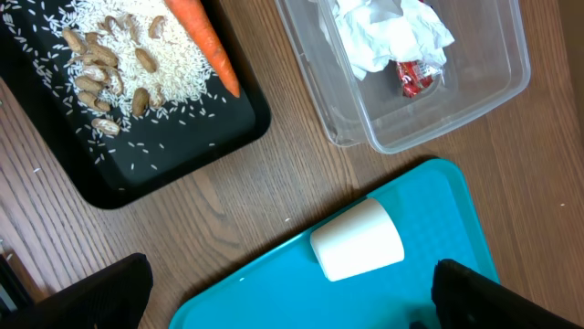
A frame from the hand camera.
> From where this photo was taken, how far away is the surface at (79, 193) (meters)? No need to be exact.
0.27 meters.
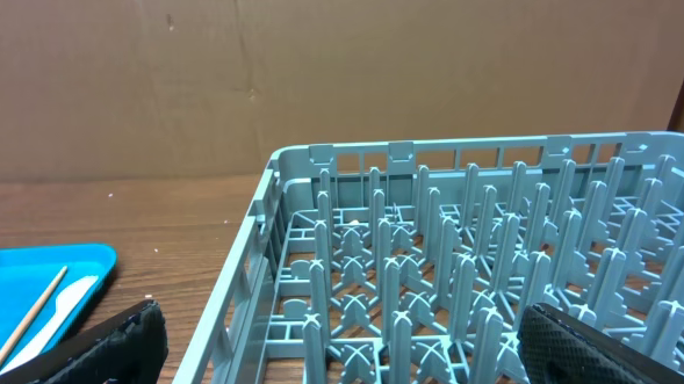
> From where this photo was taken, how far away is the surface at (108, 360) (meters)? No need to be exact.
0.07 meters.
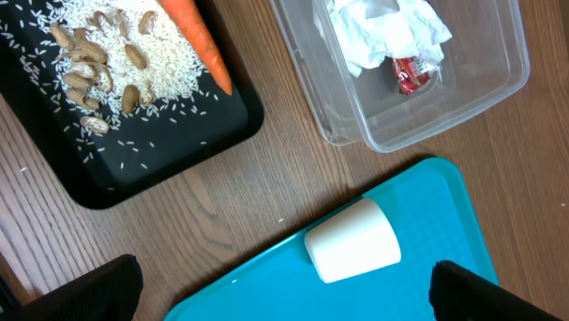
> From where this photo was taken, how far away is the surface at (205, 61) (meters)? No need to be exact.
0.30 meters.
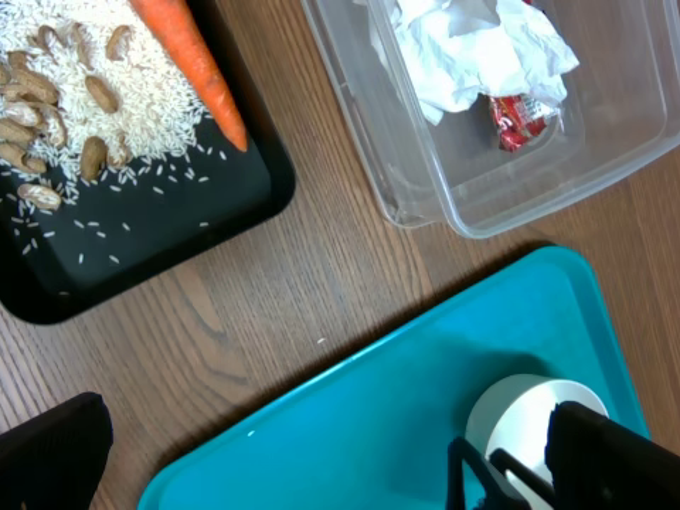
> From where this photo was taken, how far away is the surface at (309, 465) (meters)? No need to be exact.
0.36 meters.
